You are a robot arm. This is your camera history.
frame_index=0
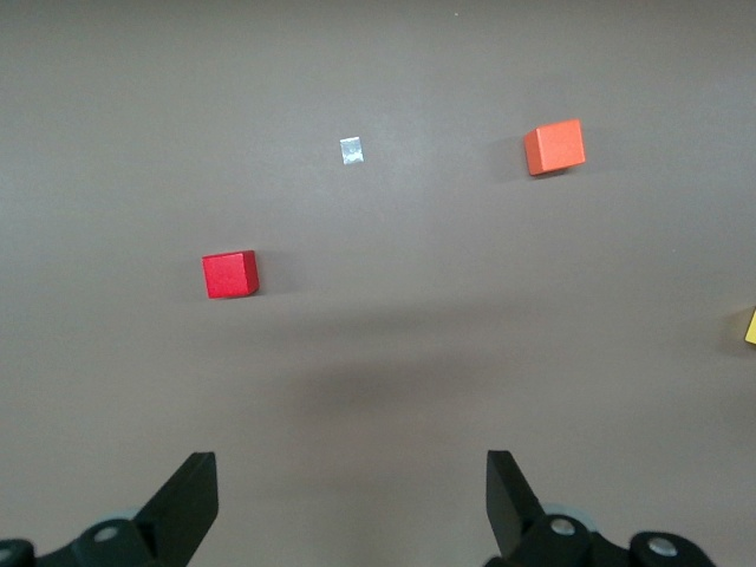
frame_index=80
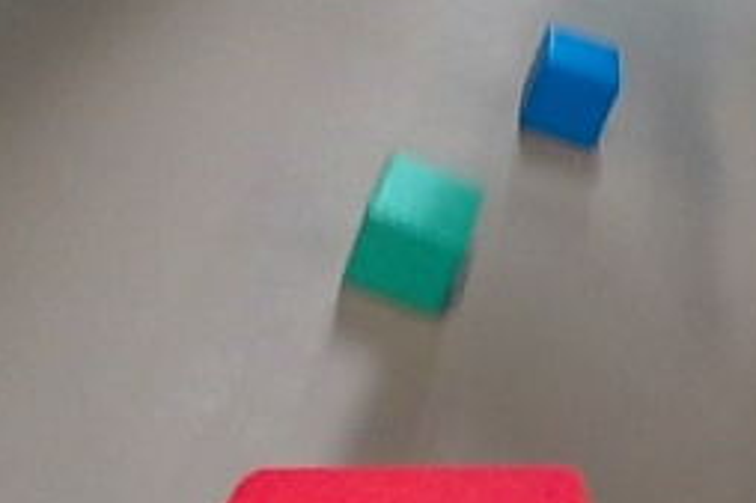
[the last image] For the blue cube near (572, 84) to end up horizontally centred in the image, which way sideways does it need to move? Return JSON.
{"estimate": "left"}

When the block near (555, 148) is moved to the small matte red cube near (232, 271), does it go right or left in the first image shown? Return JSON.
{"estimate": "left"}

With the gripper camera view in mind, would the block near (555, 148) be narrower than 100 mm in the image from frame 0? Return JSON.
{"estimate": true}

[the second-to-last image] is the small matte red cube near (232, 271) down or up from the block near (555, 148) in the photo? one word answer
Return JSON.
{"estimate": "down"}

